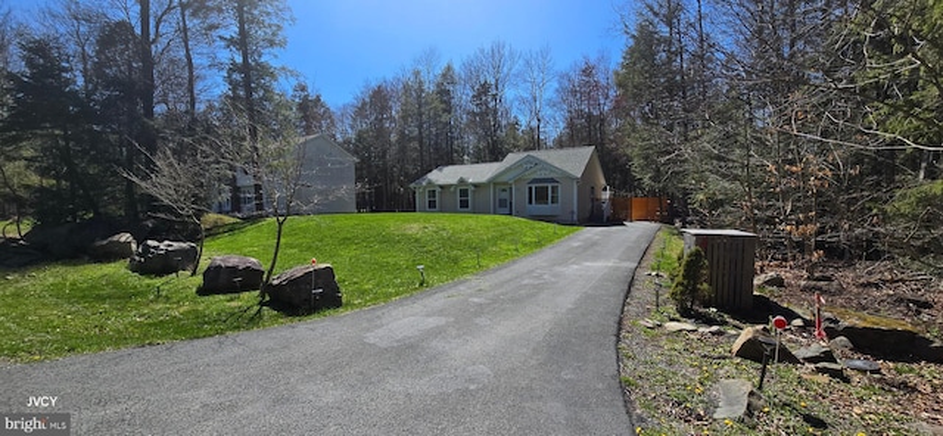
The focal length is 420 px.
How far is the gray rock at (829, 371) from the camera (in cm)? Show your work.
Edges: (814, 366), (846, 376)
Actual span: about 39.8 cm
Span in the image = sqrt((846 - 814)^2 + (376 - 366)^2) = 34 px
Depth = focal length * actual span / span in the image = 420 * 39.8 / 34 = 491.6 cm
